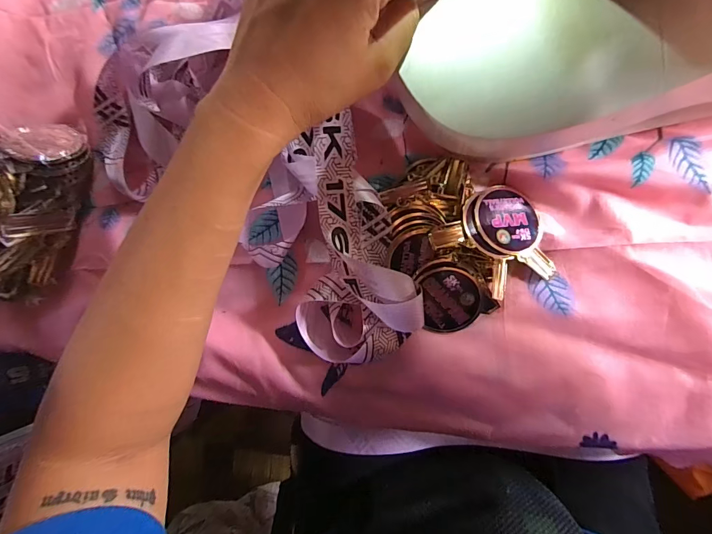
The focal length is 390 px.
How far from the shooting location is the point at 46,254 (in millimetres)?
304

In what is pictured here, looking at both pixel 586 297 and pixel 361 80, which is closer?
pixel 361 80

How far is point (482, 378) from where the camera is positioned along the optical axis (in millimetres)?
281

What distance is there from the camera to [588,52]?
0.682 ft

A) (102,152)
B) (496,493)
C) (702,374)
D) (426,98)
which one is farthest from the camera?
(496,493)

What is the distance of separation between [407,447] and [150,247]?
317 millimetres

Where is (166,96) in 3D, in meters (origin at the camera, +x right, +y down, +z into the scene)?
(-0.140, -0.126, 0.290)

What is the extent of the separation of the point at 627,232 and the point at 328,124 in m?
0.215

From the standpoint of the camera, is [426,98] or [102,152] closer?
[426,98]

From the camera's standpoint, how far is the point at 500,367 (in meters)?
0.279

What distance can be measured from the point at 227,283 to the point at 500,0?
250 mm

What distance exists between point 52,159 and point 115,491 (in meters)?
0.235

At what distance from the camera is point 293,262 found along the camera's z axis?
297 millimetres

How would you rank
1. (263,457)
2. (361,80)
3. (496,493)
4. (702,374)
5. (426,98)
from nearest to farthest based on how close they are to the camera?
(361,80) → (426,98) → (702,374) → (496,493) → (263,457)

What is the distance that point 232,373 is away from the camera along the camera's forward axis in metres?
0.304

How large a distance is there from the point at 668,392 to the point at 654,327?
0.146 feet

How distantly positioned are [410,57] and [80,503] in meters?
0.281

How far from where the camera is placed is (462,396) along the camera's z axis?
0.285 meters

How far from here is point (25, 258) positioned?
29.8 cm

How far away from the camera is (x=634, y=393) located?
26.7cm

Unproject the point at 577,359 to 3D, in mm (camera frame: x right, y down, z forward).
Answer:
(153, 64, 271)

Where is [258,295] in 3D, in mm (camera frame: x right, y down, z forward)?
(-74, 21, 298)
